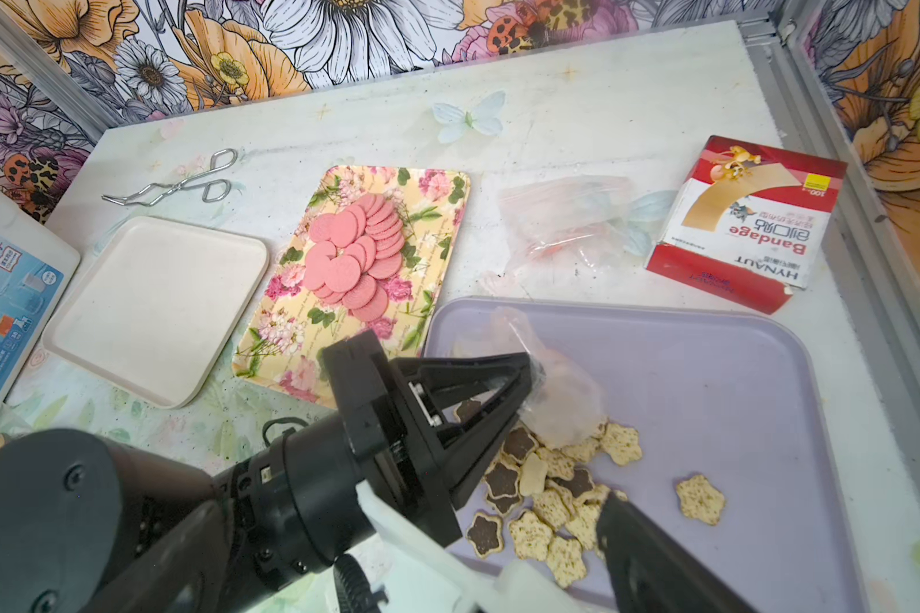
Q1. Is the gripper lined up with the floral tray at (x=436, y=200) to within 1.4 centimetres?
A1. Nope

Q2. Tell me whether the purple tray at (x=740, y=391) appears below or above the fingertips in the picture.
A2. Above

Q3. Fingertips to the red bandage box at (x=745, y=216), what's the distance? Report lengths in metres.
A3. 0.391

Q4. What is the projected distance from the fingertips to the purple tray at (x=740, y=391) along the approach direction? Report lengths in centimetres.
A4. 18.6

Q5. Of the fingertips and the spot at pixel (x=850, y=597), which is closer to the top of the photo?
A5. The fingertips

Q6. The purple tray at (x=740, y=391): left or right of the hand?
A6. right

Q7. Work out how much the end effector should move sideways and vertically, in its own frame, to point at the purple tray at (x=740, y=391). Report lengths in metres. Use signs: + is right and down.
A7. (0.259, 0.114)

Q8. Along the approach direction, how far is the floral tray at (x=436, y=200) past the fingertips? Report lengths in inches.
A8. 16.3

